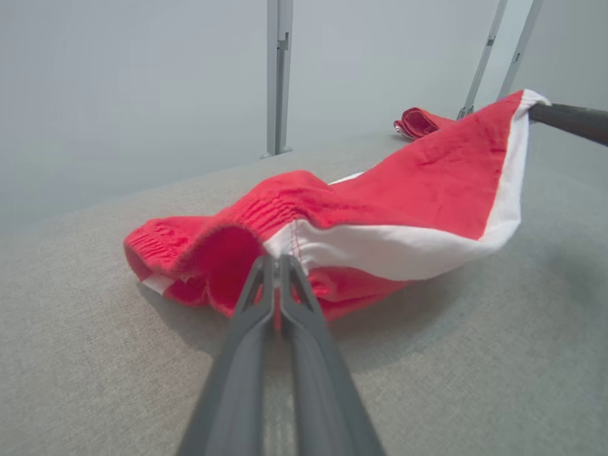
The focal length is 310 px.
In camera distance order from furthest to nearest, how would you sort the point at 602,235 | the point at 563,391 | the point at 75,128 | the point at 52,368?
1. the point at 75,128
2. the point at 602,235
3. the point at 563,391
4. the point at 52,368

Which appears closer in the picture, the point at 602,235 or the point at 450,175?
the point at 450,175

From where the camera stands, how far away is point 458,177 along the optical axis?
0.241 meters

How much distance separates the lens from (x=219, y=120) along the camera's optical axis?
0.674 metres

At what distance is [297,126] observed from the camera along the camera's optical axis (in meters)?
0.836

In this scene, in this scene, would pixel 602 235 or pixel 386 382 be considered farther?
pixel 602 235

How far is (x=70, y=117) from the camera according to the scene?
487 mm

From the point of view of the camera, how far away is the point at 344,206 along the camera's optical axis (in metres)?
0.127

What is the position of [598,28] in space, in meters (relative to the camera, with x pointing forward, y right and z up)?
(0.968, 0.891, 0.607)

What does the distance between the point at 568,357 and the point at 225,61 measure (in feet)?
2.231

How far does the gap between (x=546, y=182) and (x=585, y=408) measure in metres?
0.344

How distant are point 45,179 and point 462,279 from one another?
632 millimetres

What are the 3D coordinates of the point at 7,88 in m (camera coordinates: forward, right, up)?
(0.417, -0.433, 0.205)

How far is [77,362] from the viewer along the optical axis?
161 mm

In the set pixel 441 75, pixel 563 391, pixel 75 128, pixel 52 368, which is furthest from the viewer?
pixel 441 75

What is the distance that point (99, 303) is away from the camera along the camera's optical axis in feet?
0.646

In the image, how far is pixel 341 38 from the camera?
79.2 centimetres

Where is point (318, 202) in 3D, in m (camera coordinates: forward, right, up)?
(0.122, 0.006, 0.010)

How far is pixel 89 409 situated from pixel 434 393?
0.602 ft

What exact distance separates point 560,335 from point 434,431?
132 mm

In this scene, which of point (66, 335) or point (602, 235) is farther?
point (602, 235)

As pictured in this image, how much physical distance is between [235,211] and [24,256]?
24.0 centimetres

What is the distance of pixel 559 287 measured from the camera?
26.1cm
